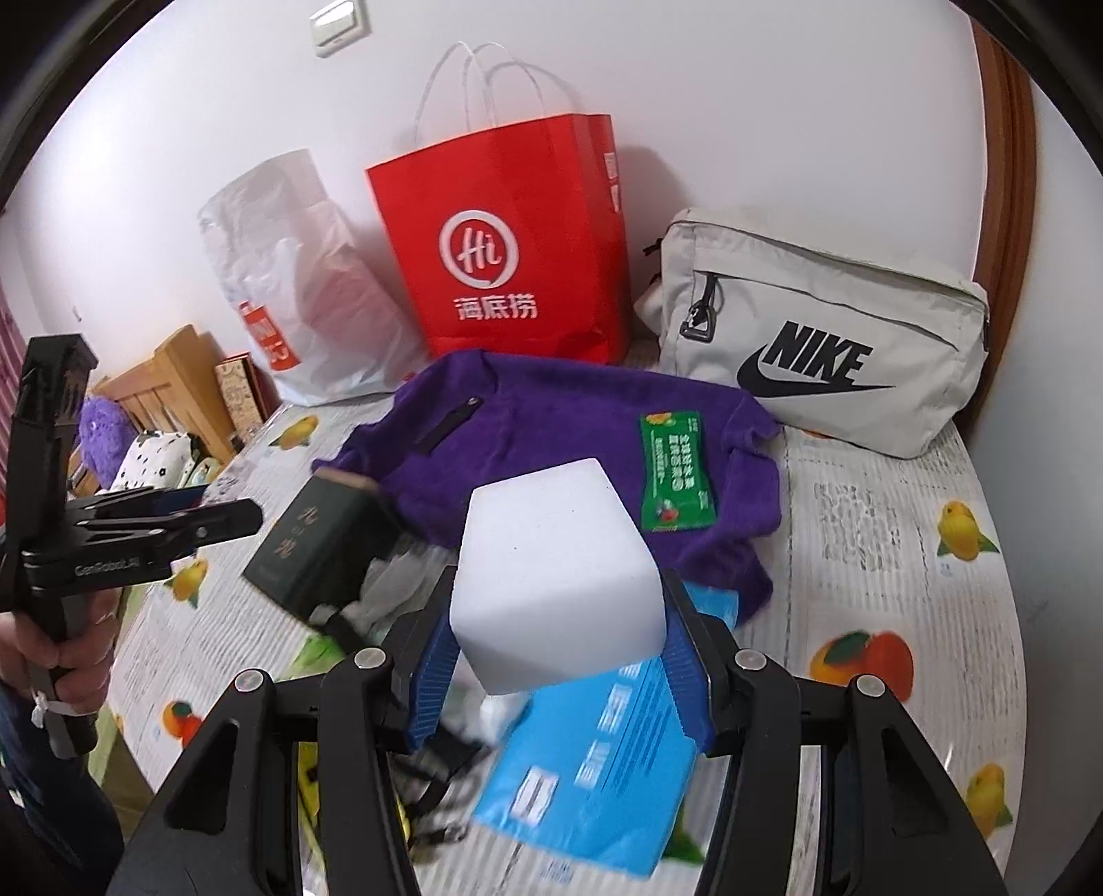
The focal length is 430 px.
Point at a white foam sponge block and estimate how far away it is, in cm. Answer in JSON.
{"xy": [557, 595], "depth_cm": 9.6}
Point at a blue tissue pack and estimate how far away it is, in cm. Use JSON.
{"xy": [591, 776], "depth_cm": 14.9}
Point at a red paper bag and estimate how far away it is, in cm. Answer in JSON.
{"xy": [503, 222], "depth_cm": 33.6}
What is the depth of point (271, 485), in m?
0.416
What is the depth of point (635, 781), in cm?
14.4
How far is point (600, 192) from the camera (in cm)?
33.0
